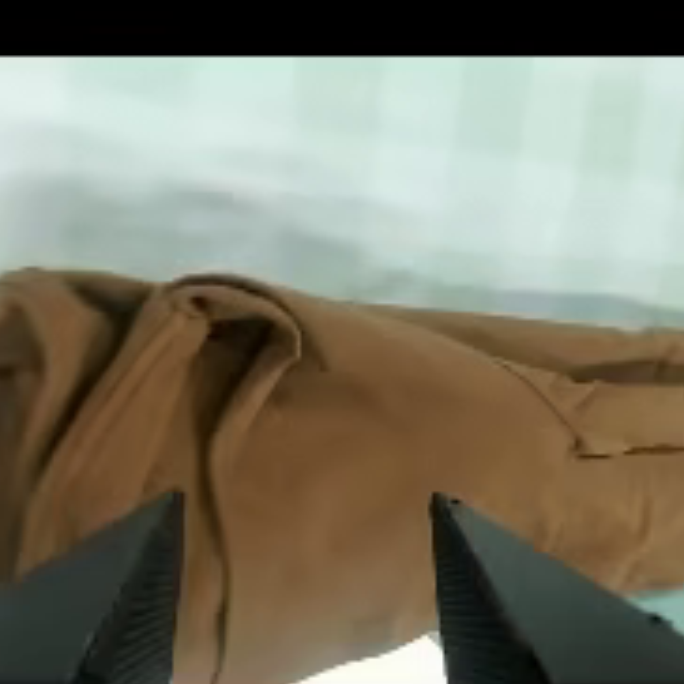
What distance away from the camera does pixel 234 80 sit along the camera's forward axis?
0.291 m

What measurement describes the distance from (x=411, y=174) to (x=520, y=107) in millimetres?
60

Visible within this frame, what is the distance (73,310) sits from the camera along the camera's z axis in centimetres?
26.5

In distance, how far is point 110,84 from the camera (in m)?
0.268

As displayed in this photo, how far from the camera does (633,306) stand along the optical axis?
45.3 cm

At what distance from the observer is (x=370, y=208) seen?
341mm

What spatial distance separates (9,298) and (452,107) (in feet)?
0.601

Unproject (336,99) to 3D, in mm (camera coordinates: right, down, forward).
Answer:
(-2, -84, 318)

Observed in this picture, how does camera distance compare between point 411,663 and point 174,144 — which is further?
point 411,663

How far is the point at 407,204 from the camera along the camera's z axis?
13.82 inches

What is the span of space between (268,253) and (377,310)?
0.170ft

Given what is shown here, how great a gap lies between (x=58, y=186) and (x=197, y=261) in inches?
2.13

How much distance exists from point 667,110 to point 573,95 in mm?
68

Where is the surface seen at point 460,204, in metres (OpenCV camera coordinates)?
(0.048, -0.055, 0.367)

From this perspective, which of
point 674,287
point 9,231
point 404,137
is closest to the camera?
point 9,231

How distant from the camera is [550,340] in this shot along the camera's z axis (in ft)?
1.306

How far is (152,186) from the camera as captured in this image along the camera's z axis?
0.287 m

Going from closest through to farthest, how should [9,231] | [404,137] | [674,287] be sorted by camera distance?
[9,231], [404,137], [674,287]

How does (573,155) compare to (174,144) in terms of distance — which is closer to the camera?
(174,144)

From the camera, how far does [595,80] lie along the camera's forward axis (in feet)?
1.292

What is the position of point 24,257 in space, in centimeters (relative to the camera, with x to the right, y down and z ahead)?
(-9.5, -2.5, 27.0)

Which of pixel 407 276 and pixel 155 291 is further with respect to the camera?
pixel 407 276

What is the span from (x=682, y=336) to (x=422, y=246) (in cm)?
16.4
